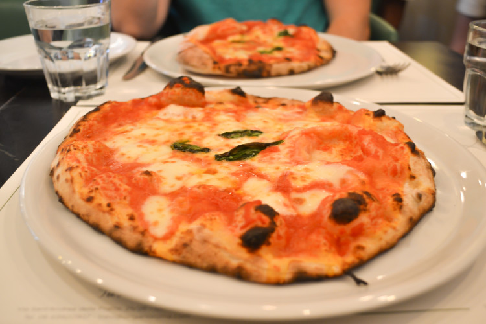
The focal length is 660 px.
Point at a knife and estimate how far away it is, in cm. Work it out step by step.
Pixel: (138, 63)
Opposite edges: (127, 79), (157, 37)
Apparent size = sqrt((157 - 127)^2 + (79 - 37)^2) = 52 px
Real size: about 6.4 cm
Distance = focal length * real size / apparent size = 660 * 6.4 / 52 = 81.2 cm
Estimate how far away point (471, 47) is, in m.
0.651
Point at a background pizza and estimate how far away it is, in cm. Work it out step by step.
Pixel: (253, 49)
Opposite edges: (179, 49), (333, 49)
Apparent size = 333 - 179 = 154 px
Real size: about 19.7 cm
Distance = focal length * real size / apparent size = 660 * 19.7 / 154 = 84.4 cm
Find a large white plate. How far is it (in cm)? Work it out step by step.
Pixel: (316, 78)
Opposite edges: (147, 64), (376, 66)
Apparent size = sqrt((376 - 147)^2 + (66 - 64)^2) = 229 px
Real size: about 28.6 cm
Distance = focal length * real size / apparent size = 660 * 28.6 / 229 = 82.4 cm
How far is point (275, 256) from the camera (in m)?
0.476
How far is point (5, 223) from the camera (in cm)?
52.3
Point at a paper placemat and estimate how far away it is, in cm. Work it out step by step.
Pixel: (360, 90)
Opposite edges: (78, 103), (461, 92)
Apparent size = sqrt((461 - 78)^2 + (103 - 92)^2) = 383 px
Real size: about 45.2 cm
Distance = focal length * real size / apparent size = 660 * 45.2 / 383 = 77.9 cm
